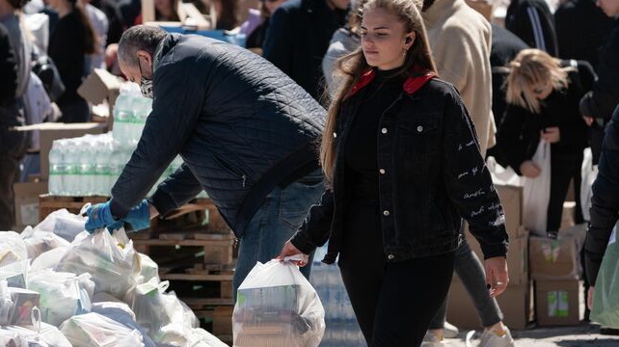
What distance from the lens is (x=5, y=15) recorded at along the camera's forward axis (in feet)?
50.4

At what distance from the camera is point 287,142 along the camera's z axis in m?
8.50

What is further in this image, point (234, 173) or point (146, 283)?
point (146, 283)

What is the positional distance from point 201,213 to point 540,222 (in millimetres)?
2253

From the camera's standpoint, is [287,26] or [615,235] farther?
[287,26]

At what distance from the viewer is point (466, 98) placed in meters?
11.0

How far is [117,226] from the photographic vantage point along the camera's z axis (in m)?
9.27

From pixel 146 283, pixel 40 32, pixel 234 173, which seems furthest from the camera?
pixel 40 32

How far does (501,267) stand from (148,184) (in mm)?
1936

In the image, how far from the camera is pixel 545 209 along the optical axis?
13815mm

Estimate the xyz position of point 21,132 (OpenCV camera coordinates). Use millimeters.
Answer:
(-1975, -281, 15263)

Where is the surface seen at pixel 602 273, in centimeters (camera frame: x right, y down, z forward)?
(105, 36, 800)

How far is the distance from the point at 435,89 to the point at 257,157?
1.47m

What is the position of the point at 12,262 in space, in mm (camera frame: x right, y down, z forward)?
(-1250, 375, 9348)

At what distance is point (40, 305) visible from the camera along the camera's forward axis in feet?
29.3

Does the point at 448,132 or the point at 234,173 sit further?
the point at 234,173

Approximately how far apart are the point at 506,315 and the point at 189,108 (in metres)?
5.07

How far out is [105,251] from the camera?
958cm

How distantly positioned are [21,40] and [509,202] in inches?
163

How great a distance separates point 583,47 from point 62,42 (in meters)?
4.54

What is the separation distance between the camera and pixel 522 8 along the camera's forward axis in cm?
1600

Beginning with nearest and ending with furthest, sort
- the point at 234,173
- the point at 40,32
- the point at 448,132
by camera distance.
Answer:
the point at 448,132
the point at 234,173
the point at 40,32

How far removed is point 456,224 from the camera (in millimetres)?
7281
